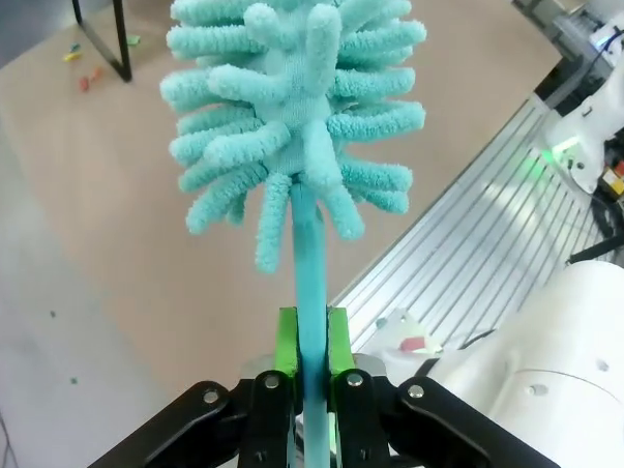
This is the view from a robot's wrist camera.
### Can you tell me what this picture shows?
A robot gripper holds up a fluffy teal duster above a brown surface, with a ridged metal platform and white robot parts to the right.

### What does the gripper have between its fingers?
The handle of a teal duster

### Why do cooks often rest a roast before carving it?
So it keeps more of its juices

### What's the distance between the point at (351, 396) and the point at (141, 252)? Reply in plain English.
About 13.8 inches.

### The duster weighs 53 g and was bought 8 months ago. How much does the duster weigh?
53 g

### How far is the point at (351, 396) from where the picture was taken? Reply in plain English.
Somewhere near 3.8 inches.

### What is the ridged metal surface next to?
The ridged metal surface is next to the brown surface.

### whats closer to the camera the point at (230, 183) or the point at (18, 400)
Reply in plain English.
Looks like the point at (230, 183).

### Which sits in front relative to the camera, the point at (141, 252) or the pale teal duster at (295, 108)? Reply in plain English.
Pretty sure it's the pale teal duster.

